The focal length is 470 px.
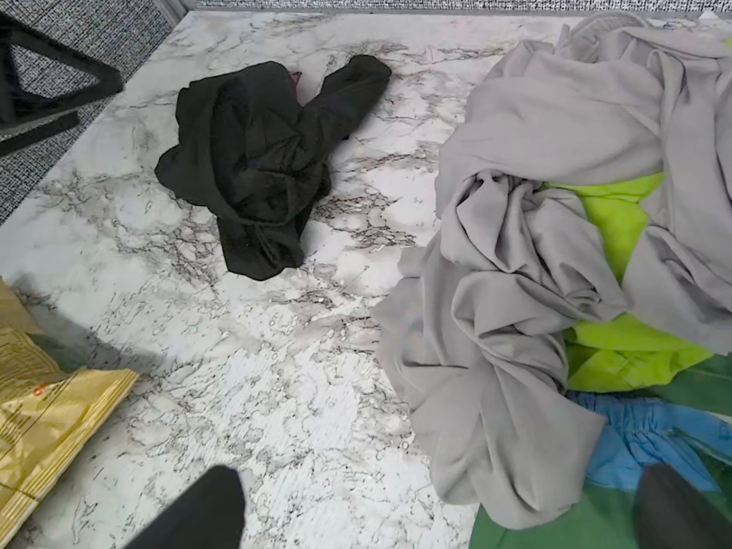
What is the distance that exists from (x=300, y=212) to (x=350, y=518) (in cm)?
25.6

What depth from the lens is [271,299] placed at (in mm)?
459

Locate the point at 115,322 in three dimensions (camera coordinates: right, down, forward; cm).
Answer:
(-24.1, 4.1, 51.5)

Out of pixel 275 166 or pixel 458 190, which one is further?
pixel 275 166

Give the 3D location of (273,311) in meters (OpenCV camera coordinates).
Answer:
(-0.081, 0.030, 0.452)

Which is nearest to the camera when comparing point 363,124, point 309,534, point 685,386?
point 685,386

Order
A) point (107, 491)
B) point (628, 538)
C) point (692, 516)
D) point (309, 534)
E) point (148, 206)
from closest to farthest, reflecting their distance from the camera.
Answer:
1. point (692, 516)
2. point (628, 538)
3. point (309, 534)
4. point (107, 491)
5. point (148, 206)

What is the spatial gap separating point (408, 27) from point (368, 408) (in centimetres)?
45.3

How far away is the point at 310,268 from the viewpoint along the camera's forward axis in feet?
1.508

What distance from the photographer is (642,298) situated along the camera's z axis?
0.896ft

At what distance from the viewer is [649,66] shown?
0.296 meters

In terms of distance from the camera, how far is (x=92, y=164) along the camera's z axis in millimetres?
667

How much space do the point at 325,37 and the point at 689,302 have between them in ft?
1.825

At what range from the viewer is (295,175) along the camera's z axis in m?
0.465

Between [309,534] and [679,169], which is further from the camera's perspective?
[309,534]

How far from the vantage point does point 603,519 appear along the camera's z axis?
0.827 feet

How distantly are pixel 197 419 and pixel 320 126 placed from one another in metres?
0.274

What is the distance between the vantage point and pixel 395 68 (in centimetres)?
55.6

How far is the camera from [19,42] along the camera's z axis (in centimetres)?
31.5

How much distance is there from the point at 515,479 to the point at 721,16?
1.681 ft

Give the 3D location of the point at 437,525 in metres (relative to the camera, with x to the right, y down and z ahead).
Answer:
(0.050, 0.154, 0.321)

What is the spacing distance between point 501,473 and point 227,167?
0.344 m

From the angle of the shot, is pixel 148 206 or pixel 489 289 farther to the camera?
pixel 148 206
